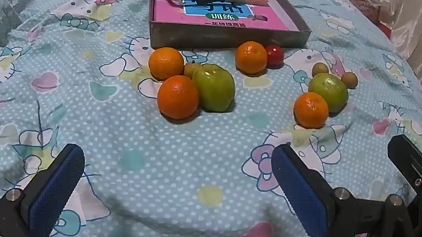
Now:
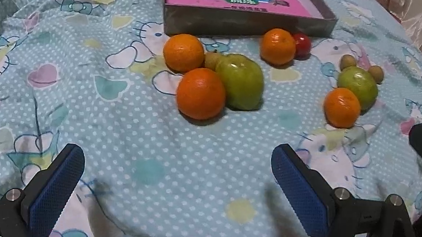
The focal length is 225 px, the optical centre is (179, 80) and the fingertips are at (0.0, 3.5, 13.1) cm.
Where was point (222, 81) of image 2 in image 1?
[197, 86]
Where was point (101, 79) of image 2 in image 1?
[95, 84]
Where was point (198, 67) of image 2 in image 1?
[176, 75]
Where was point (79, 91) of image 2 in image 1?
[76, 94]
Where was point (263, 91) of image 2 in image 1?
[234, 96]
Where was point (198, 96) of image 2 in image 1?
[175, 99]
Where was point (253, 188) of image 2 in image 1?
[222, 176]
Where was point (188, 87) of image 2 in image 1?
[166, 91]
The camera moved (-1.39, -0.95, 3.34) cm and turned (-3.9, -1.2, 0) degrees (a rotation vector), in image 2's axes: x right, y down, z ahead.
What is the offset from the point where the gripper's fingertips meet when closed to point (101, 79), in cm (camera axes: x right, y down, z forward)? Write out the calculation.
In image 1: (95, 84)
Lens distortion: small
Corrected for the turn = (95, 84) rotated by (3.9, 1.2, 0) degrees = (100, 69)
Parallax in y = 69 - 79 = -10 px
Pixels from centre = 69 - 80 = -11 px
Depth = (focal length × move down - pixels from centre × move ahead) / parallax = (225 × (-0.95) - (-11) × 3.34) / (-10) = (-213.75 - (-36.74)) / (-10) = -177.01 / (-10) = 17.7 cm
Right of the camera ≈ -6.4 cm
Down from the camera ≈ -0.1 cm
Offset = (right, down, depth) - fingertips = (-6.4, -0.1, 17.7) - (0.0, 3.5, 13.1) = (-6.4, -3.6, 4.6) cm
Between the fingers? no
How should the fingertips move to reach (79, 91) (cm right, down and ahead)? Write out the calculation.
In image 1: (76, 94)
Lens distortion: small
Corrected for the turn = (76, 94) rotated by (3.9, 1.2, 0) degrees = (82, 79)
Parallax in y = 79 - 91 = -12 px
Pixels from centre = 79 - 80 = -1 px
Depth = (focal length × move down - pixels from centre × move ahead) / parallax = (225 × (-0.95) - (-1) × 3.34) / (-12) = (-213.75 - (-3.34)) / (-12) = -210.41 / (-12) = 17.5 cm
Right of the camera ≈ -8.4 cm
Down from the camera ≈ 0.9 cm
Offset = (right, down, depth) - fingertips = (-8.4, 0.9, 17.5) - (0.0, 3.5, 13.1) = (-8.4, -2.6, 4.4) cm
Between the fingers? no
